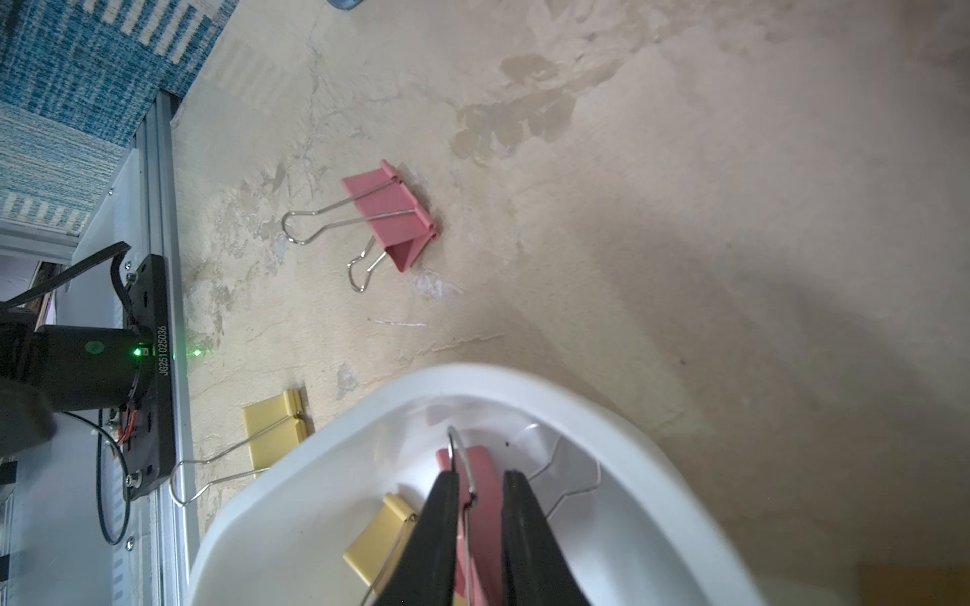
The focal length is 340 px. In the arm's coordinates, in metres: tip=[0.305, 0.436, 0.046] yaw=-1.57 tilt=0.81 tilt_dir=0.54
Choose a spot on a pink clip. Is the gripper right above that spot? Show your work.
Pink clip: at (395, 215)
Where the gripper would land: (526, 466)
Offset right in the picture ≈ -0.056 m
Offset up in the picture ≈ 0.098 m
Picture right, in the arm's axes = (cos(yaw), sin(yaw)) = (cos(-1.57), sin(-1.57)) = (0.001, -1.000)
Picture up, in the arm's axes = (-sin(yaw), cos(yaw)) = (1.000, 0.001)
Move = offset right · picture right + offset up · picture up = -0.056 · (0.001, -1.000) + 0.098 · (1.000, 0.001) = (0.098, 0.056) m
Goal = tip + move = (0.305, 0.436) + (0.098, 0.056) = (0.403, 0.492) m
Distance to move = √(0.098² + 0.056²) = 0.113 m
Lined up (within 0.02 m)? 0.113 ≥ 0.02, so no
